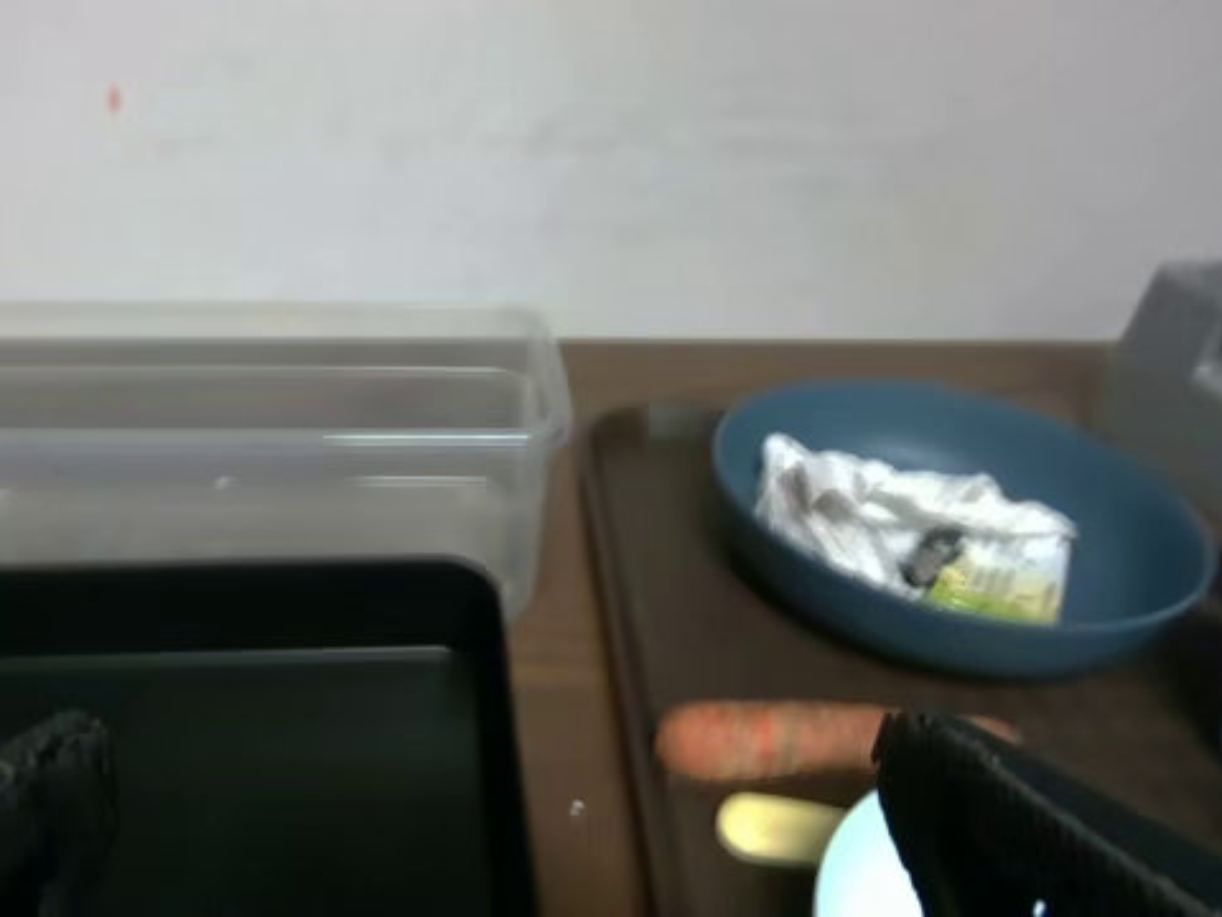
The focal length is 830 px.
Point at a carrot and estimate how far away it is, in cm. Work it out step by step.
Position in the image: (726, 739)
Edges: (775, 704), (775, 775)
Apparent span = 775 - 704 = 71 px
Real span ≈ 2.4 cm
Depth = focal length × real span / apparent span = 830 × 2.4 / 71 = 28.1 cm
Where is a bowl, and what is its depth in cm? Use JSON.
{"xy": [930, 429], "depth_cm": 44.7}
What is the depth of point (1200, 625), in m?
0.36
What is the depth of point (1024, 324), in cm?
63.7
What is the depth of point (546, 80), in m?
0.53
